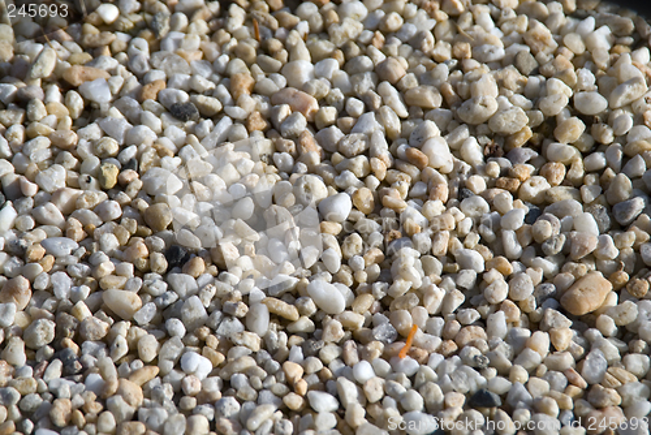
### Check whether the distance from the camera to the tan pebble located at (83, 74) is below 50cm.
yes

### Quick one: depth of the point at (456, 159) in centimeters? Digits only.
30.8

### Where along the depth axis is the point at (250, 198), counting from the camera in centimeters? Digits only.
29.2

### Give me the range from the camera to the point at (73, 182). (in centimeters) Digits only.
29.8

